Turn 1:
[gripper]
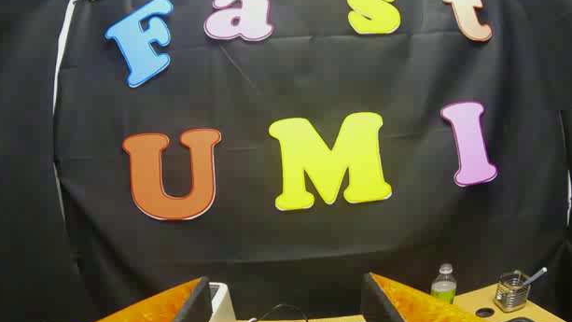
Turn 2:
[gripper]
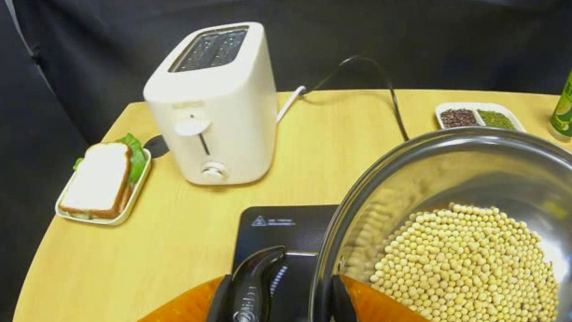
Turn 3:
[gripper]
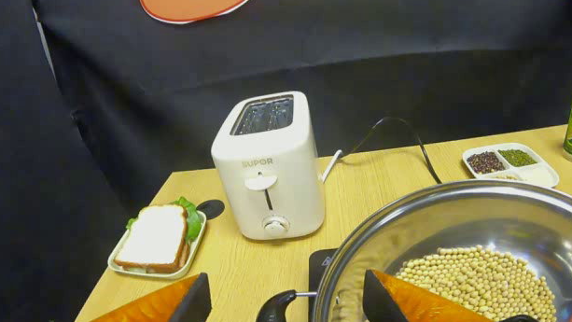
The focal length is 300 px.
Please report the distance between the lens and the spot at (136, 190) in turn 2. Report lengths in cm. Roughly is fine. 35 centimeters.
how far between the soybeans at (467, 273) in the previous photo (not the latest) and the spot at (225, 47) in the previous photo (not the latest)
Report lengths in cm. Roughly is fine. 35 centimeters.
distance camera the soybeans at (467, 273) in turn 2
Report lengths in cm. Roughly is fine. 16 centimeters.
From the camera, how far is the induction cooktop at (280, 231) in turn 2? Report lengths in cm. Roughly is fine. 26 centimeters.
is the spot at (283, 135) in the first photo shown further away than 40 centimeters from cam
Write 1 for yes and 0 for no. 1
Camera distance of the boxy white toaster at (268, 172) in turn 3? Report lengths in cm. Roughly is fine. 33 centimeters.
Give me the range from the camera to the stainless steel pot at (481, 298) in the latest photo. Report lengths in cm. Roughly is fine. 19 centimeters.
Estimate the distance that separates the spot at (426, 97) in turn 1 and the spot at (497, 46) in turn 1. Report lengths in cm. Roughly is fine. 38 centimeters.
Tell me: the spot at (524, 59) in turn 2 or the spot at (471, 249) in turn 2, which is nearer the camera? The spot at (471, 249) in turn 2.
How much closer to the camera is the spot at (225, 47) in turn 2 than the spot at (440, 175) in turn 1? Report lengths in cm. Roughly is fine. 46 centimeters.
